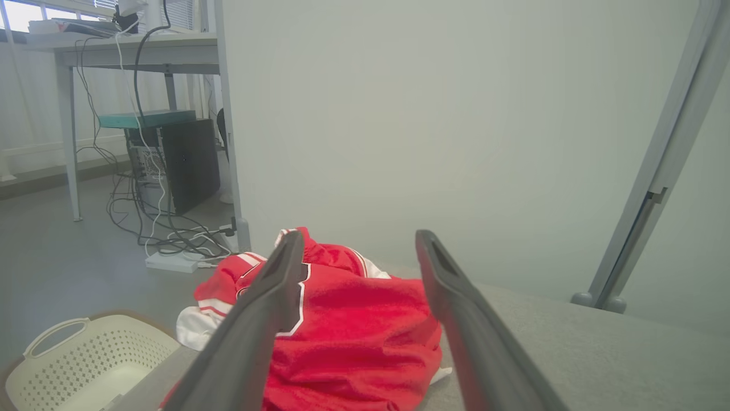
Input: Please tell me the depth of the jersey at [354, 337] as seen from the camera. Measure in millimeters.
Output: 209mm.
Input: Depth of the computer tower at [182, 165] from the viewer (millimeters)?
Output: 1469mm.
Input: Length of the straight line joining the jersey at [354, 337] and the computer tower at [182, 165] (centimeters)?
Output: 162.7cm or so.
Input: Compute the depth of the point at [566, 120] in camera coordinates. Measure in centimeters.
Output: Around 53.8cm.
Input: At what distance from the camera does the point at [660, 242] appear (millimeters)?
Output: 561mm from the camera.
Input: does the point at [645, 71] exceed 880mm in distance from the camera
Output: no
